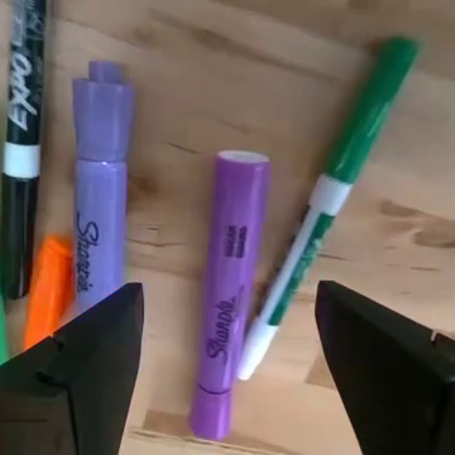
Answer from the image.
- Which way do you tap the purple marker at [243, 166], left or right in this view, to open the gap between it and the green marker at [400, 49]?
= left
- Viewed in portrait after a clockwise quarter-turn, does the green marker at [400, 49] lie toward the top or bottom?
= bottom
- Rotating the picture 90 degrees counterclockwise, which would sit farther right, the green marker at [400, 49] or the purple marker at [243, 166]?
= the purple marker
